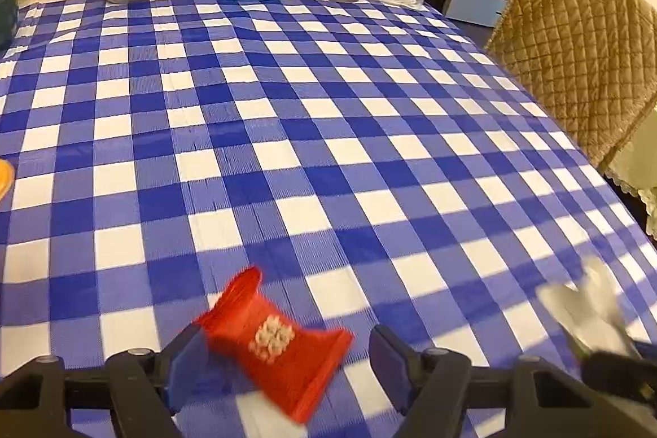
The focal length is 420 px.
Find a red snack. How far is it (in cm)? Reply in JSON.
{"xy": [292, 363], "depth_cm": 17.4}
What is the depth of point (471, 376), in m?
0.086
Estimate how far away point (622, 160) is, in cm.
140.3
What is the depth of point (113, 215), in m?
0.232
